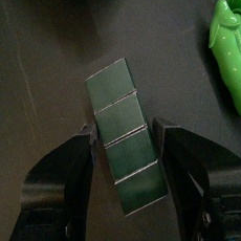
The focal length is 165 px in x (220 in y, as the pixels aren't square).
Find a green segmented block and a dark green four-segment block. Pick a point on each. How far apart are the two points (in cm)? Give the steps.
Green segmented block: at (125, 137), depth ≈ 12.4 cm
Dark green four-segment block: at (114, 88), depth ≈ 12.8 cm
Gap in the image plane ≈ 2.9 cm
Depth gap = 12.8 - 12.4 = 0.4 cm
Distance = sqrt(gap in the image plane^2 + depth gap^2) = sqrt(2.9^2 + 0.4^2) = 2.9 cm
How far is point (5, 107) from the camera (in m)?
0.173
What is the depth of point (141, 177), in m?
0.122
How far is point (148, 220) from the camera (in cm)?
15.5
